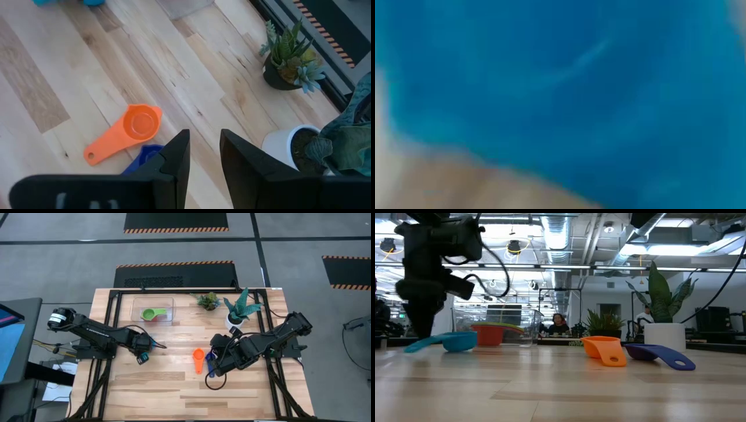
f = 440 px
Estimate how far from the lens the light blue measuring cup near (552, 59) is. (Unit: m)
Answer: 0.119
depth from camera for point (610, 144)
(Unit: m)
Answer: 0.122
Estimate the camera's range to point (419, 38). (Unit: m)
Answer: 0.119
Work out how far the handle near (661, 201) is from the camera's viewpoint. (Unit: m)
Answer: 0.124
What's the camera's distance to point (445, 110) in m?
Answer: 0.121
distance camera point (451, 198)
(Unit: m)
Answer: 0.124
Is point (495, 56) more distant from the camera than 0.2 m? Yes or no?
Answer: no
